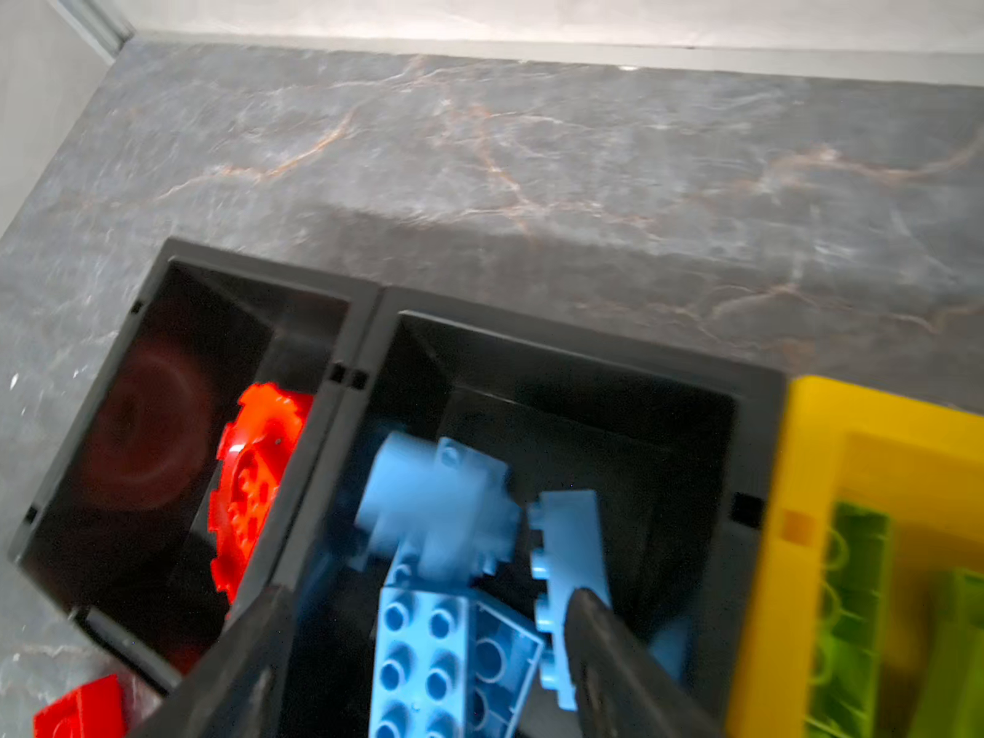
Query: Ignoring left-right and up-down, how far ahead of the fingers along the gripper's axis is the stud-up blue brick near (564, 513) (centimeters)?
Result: about 4.9 centimetres
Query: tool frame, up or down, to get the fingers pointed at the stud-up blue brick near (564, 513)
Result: down
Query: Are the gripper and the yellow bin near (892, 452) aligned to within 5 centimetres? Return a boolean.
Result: false
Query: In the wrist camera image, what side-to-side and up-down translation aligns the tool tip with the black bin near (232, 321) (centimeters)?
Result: 10.6 centimetres left / 0.7 centimetres up
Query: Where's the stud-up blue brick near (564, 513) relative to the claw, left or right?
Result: right
